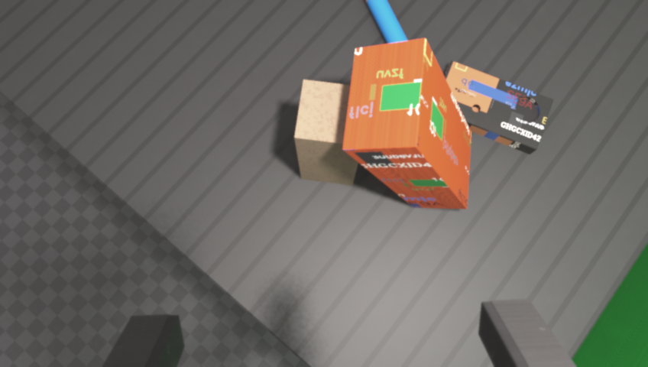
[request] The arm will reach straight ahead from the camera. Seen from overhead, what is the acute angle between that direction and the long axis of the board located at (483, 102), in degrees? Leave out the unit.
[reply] 68
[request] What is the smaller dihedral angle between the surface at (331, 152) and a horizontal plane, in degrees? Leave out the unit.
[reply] 90
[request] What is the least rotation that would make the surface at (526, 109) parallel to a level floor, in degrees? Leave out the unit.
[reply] 0
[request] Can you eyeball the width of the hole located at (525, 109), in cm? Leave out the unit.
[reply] 2.7
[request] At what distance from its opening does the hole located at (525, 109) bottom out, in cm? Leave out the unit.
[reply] 0.4
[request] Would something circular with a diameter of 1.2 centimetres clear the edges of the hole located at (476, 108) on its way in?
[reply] nope
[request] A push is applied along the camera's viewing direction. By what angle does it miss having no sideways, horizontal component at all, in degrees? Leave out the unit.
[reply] 14
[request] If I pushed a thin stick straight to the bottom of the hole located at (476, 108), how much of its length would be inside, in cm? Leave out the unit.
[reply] 0.6
